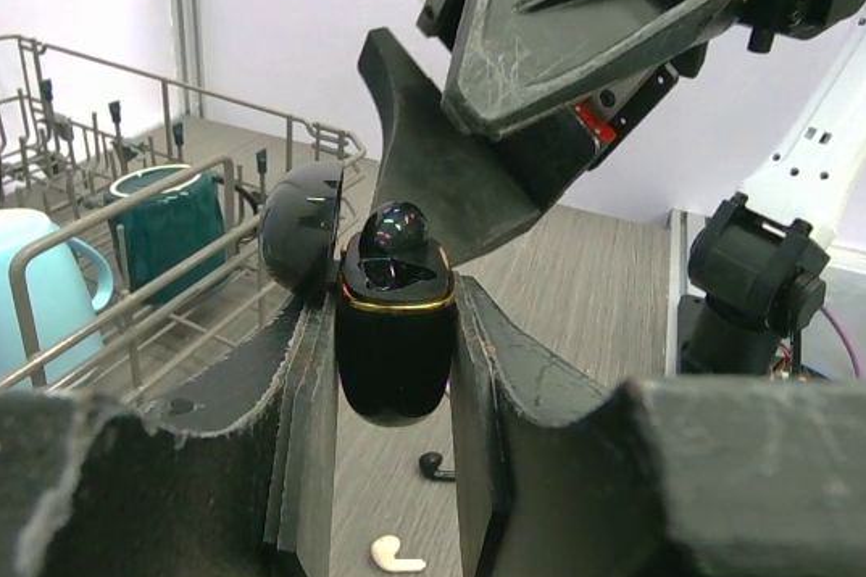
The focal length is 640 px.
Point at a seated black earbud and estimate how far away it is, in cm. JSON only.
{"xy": [405, 224], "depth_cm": 13.2}
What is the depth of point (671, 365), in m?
0.537
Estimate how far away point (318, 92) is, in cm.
91.4
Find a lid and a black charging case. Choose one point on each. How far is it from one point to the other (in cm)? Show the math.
Lid: at (300, 231), depth ~ 12.1 cm
Black charging case: at (397, 361), depth ~ 12.1 cm
Difference across the image ~ 3.1 cm
Depth difference = 12.1 - 12.1 = 0.0 cm
Distance = sqrt(difference across the image**2 + depth difference**2) = sqrt(3.1**2 + 0.0**2) = 3.1 cm
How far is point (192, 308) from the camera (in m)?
0.526
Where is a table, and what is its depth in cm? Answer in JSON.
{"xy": [602, 287], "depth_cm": 64.0}
